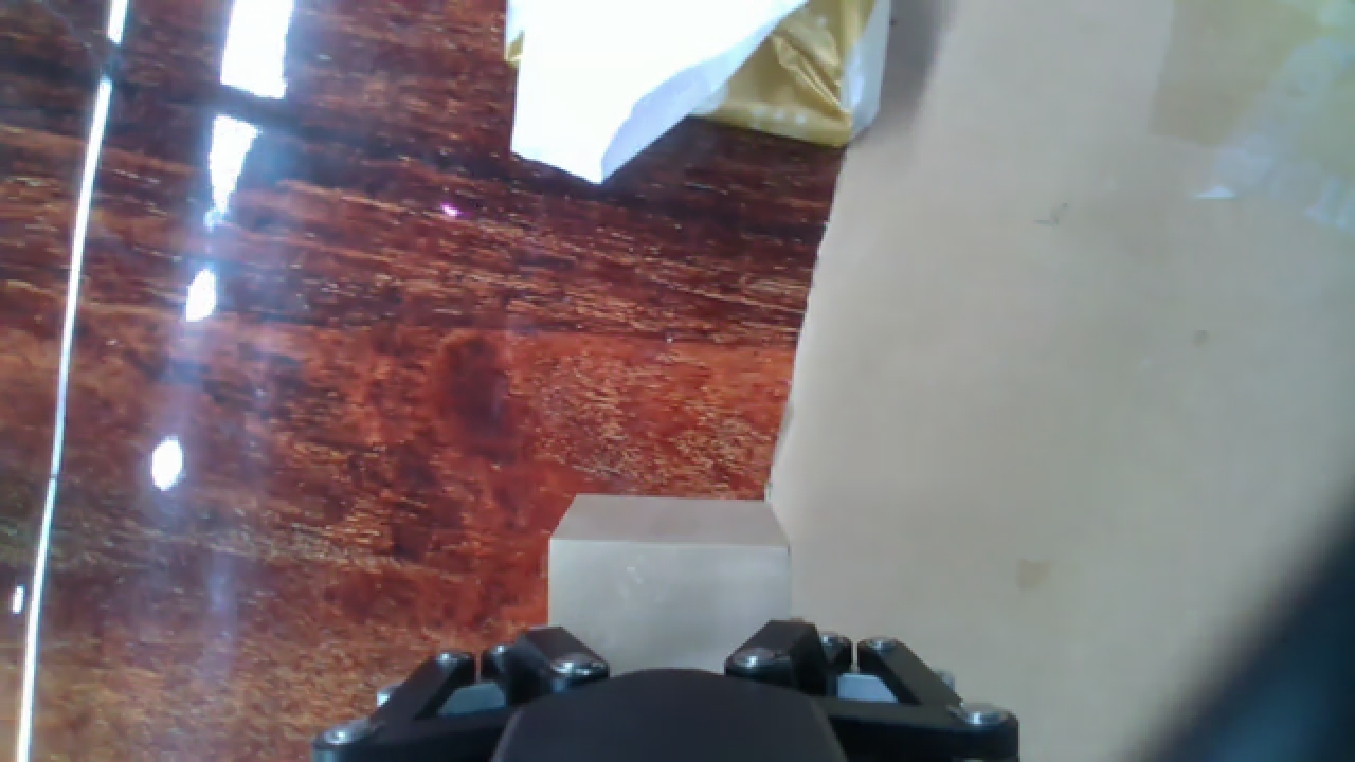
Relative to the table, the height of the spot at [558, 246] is 0.000 m.
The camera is 0.380 m above the table.
